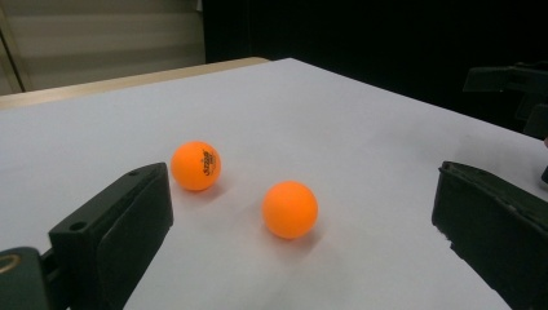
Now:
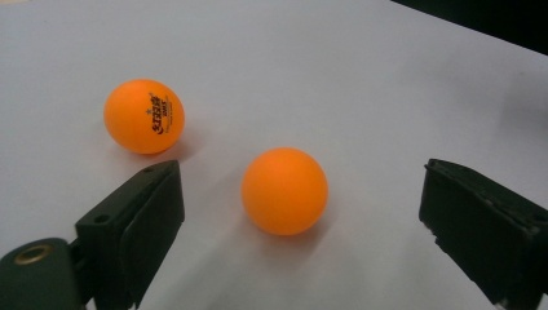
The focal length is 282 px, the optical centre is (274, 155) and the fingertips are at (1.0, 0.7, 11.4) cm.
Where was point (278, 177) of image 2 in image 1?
[285, 197]
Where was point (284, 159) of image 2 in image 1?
[290, 186]
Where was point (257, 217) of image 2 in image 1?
[272, 223]
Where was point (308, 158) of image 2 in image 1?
[304, 186]
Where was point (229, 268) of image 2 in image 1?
[250, 262]
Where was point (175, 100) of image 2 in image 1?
[217, 154]
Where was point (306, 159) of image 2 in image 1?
[303, 187]
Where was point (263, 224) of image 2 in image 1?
[275, 228]
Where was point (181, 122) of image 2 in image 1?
[219, 169]
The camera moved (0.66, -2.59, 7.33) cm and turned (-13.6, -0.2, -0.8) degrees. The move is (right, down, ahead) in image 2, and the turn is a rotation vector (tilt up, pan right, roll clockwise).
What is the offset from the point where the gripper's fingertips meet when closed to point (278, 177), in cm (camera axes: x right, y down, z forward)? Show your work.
Match in image 1: (285, 197)
Lens distortion: small
Without the rotation = (285, 197) rotated by (13.6, 0.2, 0.8) degrees = (286, 130)
Parallax in y = 130 - 177 = -47 px
Pixels from centre = 130 - 155 = -25 px
Depth = (focal length * move down - pixels from centre * move ahead) / parallax = (282 * (-2.59) - (-25) * 7.33) / (-47) = (-730.38 - (-183.25)) / (-47) = -547.13 / (-47) = 11.6 cm
Right of the camera = (x - centre x) * depth / focal length = (278 - 274) * 11.6 / 282 = 0.2 cm
Down from the camera = (y - centre y) * depth / focal length = (177 - 155) * 11.6 / 282 = 0.9 cm
Offset = (right, down, depth) - fingertips = (0.2, 0.9, 11.6) - (1.0, 0.7, 11.4) = (-0.8, 0.2, 0.2) cm
Would the fingertips close on that exact spot? yes
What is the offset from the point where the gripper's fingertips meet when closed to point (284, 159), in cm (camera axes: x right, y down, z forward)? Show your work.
Match in image 1: (290, 186)
Lens distortion: small
Without the rotation = (290, 186) rotated by (13.6, 0.2, 0.8) degrees = (291, 119)
Parallax in y = 119 - 159 = -40 px
Pixels from centre = 119 - 155 = -36 px
Depth = (focal length * move down - pixels from centre * move ahead) / parallax = (282 * (-2.59) - (-36) * 7.33) / (-40) = (-730.38 - (-263.88)) / (-40) = -466.5 / (-40) = 11.7 cm
Right of the camera = (x - centre x) * depth / focal length = (284 - 274) * 11.7 / 282 = 0.4 cm
Down from the camera = (y - centre y) * depth / focal length = (159 - 155) * 11.7 / 282 = 0.2 cm
Offset = (right, down, depth) - fingertips = (0.4, 0.2, 11.7) - (1.0, 0.7, 11.4) = (-0.6, -0.5, 0.3) cm
Would the fingertips close on that exact spot? maybe
